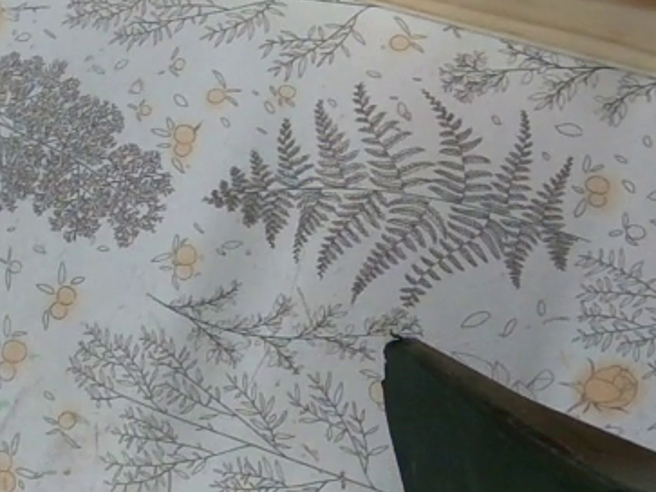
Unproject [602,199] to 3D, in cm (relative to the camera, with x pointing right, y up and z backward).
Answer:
(11.0, 1.9, -35.4)

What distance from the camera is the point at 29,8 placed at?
39.6 cm

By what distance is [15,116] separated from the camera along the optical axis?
1.250 ft

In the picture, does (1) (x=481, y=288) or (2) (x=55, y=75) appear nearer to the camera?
(1) (x=481, y=288)

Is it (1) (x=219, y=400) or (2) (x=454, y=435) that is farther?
(1) (x=219, y=400)

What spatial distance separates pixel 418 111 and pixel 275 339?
4.75 inches

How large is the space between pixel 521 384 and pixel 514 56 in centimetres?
14.4

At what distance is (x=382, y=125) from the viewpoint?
368mm

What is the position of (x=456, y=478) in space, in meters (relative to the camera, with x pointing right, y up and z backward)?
(0.018, -0.034, -0.119)

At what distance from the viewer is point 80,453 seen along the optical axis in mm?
338

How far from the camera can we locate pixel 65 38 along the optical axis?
1.279 ft

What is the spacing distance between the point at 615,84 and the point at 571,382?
12.9 centimetres

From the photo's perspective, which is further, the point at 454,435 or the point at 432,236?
the point at 432,236

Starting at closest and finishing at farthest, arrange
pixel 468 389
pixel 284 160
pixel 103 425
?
1. pixel 468 389
2. pixel 103 425
3. pixel 284 160

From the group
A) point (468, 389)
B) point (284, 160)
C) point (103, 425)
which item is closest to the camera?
point (468, 389)

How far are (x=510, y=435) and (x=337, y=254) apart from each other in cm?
25.4

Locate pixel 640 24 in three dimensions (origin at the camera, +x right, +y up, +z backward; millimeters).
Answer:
(116, 84, -331)

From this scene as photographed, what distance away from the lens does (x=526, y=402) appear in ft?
0.374

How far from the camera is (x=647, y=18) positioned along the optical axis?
12.85 inches

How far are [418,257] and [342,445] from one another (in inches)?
3.40

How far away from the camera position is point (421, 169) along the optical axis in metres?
0.362

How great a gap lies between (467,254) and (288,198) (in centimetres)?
8.1

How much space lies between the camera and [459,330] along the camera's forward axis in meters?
0.344
